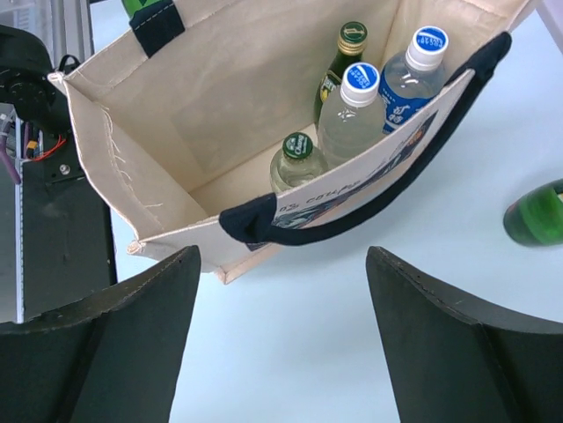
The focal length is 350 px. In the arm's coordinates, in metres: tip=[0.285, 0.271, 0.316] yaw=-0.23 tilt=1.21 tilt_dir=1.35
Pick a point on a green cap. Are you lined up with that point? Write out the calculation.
Green cap: at (297, 144)
Going straight down, the gripper lands at: (293, 302)
Error right in the picture ≈ 0.007 m
Error up in the picture ≈ 0.124 m
Picture right, in the arm's axes = (cos(yaw), sin(yaw)) = (cos(-0.23), sin(-0.23)) = (0.974, -0.228)
Picture up, in the arm's axes = (-sin(yaw), cos(yaw)) = (0.228, 0.974)
Move = error right × picture right + error up × picture up = 0.007 × (0.974, -0.228) + 0.124 × (0.228, 0.974) = (0.035, 0.119) m
Target = tip + move = (0.285, 0.271) + (0.035, 0.119) = (0.320, 0.390) m
Length of the move = √(0.035² + 0.119²) = 0.124 m
Lined up (within 0.02 m)? 0.124 ≥ 0.02, so no
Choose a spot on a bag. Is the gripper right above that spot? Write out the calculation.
Bag: at (185, 109)
Going straight down, the gripper lands at: (293, 302)
Error right in the picture ≈ -0.104 m
Error up in the picture ≈ 0.175 m
Picture right, in the arm's axes = (cos(yaw), sin(yaw)) = (cos(-0.23), sin(-0.23)) = (0.974, -0.228)
Picture up, in the arm's axes = (-sin(yaw), cos(yaw)) = (0.228, 0.974)
Move = error right × picture right + error up × picture up = -0.104 × (0.974, -0.228) + 0.175 × (0.228, 0.974) = (-0.061, 0.194) m
Target = tip + move = (0.285, 0.271) + (-0.061, 0.194) = (0.224, 0.465) m
Length of the move = √((-0.061)² + 0.194²) = 0.203 m
Lined up (within 0.02 m)? 0.203 ≥ 0.02, so no
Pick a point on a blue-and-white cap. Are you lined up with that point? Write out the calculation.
Blue-and-white cap: at (428, 44)
Going straight down, the gripper lands at: (293, 302)
Error right in the picture ≈ 0.117 m
Error up in the picture ≈ 0.192 m
Picture right, in the arm's axes = (cos(yaw), sin(yaw)) = (cos(-0.23), sin(-0.23)) = (0.974, -0.228)
Picture up, in the arm's axes = (-sin(yaw), cos(yaw)) = (0.228, 0.974)
Move = error right × picture right + error up × picture up = 0.117 × (0.974, -0.228) + 0.192 × (0.228, 0.974) = (0.158, 0.160) m
Target = tip + move = (0.285, 0.271) + (0.158, 0.160) = (0.443, 0.431) m
Length of the move = √(0.158² + 0.160²) = 0.225 m
Lined up (within 0.02 m)? 0.225 ≥ 0.02, so no
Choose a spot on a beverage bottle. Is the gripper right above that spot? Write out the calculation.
Beverage bottle: at (353, 115)
Going straight down, the gripper lands at: (293, 302)
Error right in the picture ≈ 0.057 m
Error up in the picture ≈ 0.149 m
Picture right, in the arm's axes = (cos(yaw), sin(yaw)) = (cos(-0.23), sin(-0.23)) = (0.974, -0.228)
Picture up, in the arm's axes = (-sin(yaw), cos(yaw)) = (0.228, 0.974)
Move = error right × picture right + error up × picture up = 0.057 × (0.974, -0.228) + 0.149 × (0.228, 0.974) = (0.089, 0.132) m
Target = tip + move = (0.285, 0.271) + (0.089, 0.132) = (0.374, 0.403) m
Length of the move = √(0.089² + 0.132²) = 0.159 m
Lined up (within 0.02 m)? 0.159 ≥ 0.02, so no
